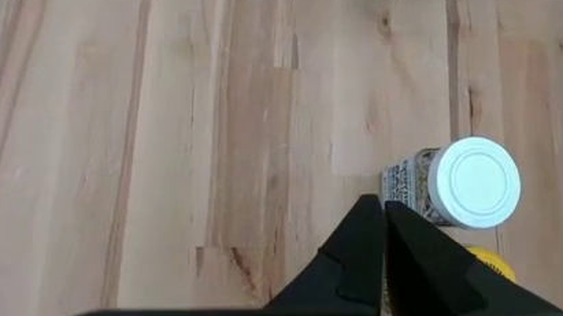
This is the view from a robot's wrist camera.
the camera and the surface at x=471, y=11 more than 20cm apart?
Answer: Yes.
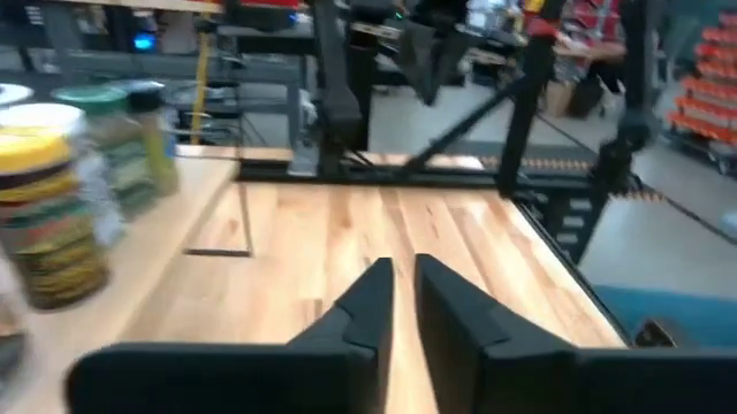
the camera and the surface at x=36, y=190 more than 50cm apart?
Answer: No.
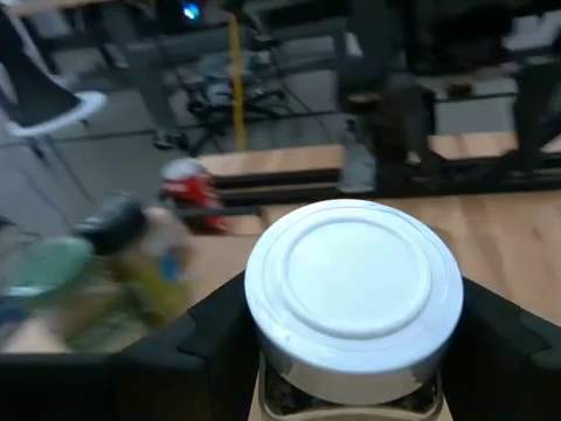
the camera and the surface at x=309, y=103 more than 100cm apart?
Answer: Yes.
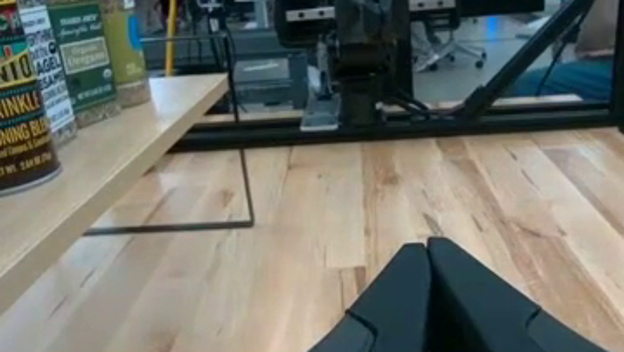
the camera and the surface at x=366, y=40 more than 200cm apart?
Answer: No.
